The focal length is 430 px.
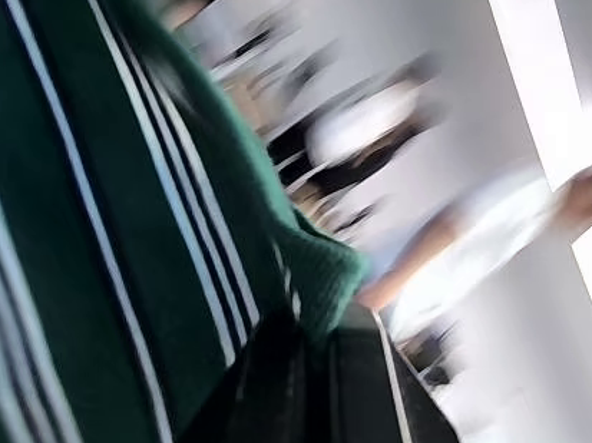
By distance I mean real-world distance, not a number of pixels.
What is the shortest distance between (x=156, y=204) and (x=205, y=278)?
0.085 ft

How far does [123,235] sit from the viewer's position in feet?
0.399

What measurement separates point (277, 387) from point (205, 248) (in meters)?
0.059

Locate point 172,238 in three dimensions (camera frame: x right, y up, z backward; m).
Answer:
(-0.033, -0.005, -0.120)

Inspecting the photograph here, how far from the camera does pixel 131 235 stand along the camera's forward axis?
122 mm

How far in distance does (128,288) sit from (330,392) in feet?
0.240

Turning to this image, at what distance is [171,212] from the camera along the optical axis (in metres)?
0.122

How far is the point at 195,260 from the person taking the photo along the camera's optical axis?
11.7 cm

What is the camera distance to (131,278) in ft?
0.387

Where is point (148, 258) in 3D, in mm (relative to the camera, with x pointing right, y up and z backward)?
(-39, -10, -119)

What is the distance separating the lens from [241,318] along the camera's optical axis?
0.109 meters

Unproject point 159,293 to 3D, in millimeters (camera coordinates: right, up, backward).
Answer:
(-35, -19, -117)

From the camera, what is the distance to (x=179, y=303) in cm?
11.5

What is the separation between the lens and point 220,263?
11.3 cm

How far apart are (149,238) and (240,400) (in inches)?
2.75

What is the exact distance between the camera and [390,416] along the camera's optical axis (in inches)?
2.30
